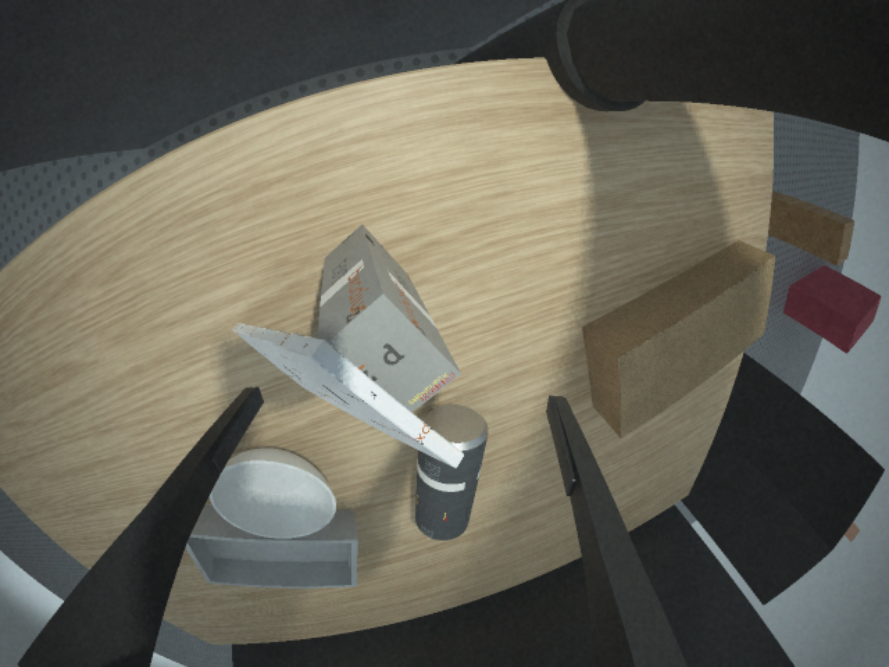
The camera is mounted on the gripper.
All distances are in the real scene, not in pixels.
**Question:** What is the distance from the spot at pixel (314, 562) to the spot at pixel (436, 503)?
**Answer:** 21.1 centimeters.

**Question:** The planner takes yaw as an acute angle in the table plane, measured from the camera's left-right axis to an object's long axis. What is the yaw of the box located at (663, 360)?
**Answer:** 21°.

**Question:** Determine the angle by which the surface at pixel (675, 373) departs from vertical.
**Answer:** 90°.

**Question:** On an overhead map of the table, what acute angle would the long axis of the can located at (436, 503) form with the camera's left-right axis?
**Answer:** 85°.

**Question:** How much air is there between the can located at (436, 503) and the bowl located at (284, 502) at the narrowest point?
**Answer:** 7.1 centimeters.

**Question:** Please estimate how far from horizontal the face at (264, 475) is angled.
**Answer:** 0°.

